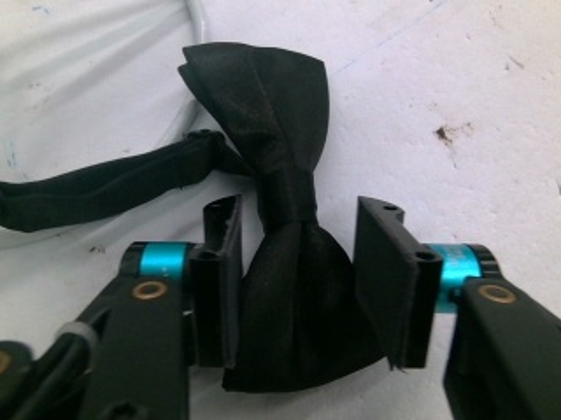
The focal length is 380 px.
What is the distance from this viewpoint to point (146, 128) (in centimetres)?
12.5

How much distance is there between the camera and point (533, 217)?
11.9cm

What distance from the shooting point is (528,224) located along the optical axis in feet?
0.387

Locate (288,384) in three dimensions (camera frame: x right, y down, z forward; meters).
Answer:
(0.002, 0.038, 0.083)

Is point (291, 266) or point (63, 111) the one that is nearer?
point (291, 266)

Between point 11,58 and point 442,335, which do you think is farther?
point 11,58

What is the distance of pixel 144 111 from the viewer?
127mm

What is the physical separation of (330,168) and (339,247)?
0.037 meters

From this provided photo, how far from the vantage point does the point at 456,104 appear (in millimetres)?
131

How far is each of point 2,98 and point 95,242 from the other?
0.065 metres

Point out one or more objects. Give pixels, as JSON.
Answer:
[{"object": "black bow tie", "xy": [286, 263]}]

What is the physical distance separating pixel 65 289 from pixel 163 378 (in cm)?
7.7

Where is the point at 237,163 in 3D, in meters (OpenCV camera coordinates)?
(-0.013, -0.014, 0.111)

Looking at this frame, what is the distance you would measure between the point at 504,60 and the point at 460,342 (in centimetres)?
11.4

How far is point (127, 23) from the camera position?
0.453 feet

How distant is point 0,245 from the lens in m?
0.109

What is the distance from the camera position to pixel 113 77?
0.131 m
